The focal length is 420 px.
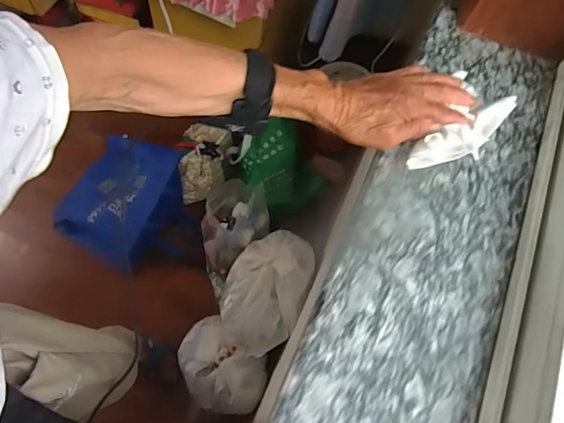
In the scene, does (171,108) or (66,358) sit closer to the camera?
(171,108)

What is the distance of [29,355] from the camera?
420 mm

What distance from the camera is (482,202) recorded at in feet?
1.339

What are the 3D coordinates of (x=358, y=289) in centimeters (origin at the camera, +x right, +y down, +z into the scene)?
(6.3, 6.5, 36.4)

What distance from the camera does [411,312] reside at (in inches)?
14.21

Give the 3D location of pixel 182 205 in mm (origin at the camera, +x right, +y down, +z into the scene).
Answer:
(-323, -19, 1341)

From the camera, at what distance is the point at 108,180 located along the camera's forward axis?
1.227m

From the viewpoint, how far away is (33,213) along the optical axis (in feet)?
3.907

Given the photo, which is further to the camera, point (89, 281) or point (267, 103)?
point (89, 281)

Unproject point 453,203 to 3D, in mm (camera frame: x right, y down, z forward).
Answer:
(155, -8, 404)

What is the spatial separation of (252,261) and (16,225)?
0.735m

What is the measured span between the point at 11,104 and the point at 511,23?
0.482 metres

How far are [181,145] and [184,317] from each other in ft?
1.740

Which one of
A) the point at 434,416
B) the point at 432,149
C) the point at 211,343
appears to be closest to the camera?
the point at 434,416

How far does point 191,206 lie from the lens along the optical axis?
4.401 ft

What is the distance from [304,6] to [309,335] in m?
0.989

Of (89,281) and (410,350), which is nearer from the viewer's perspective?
(410,350)

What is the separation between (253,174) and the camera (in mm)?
1239

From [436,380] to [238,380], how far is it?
73.4cm

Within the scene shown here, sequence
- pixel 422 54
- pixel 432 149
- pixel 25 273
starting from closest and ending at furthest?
pixel 432 149, pixel 422 54, pixel 25 273

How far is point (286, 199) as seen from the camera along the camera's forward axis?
1273 mm

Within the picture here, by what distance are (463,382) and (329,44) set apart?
68.5 cm

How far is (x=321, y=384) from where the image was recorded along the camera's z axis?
0.333 meters
